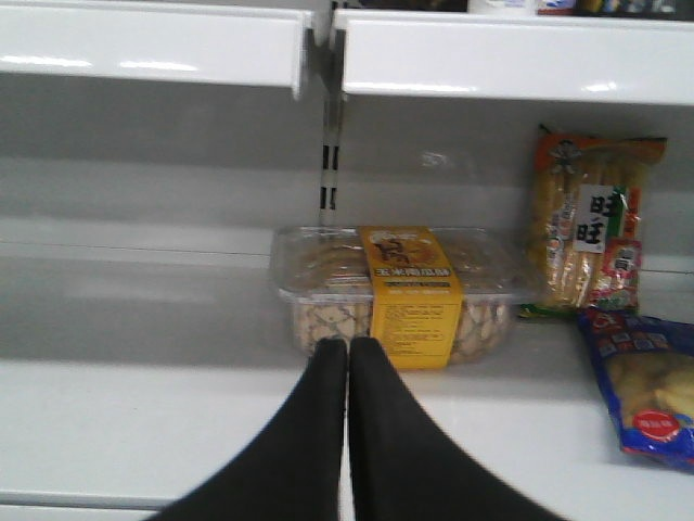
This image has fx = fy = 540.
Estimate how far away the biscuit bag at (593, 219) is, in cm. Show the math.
True size ≈ 17.6 cm
Opposite edges: (586, 306), (601, 139)
Size in the image = √((601 - 586)² + (306 - 139)²) = 168 px
Distance from the camera = focal length · true size / size in the image = 540 · 17.6 / 168 = 56.6 cm
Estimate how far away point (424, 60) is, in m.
0.209
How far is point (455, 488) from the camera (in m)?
0.064
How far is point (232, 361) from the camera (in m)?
0.492
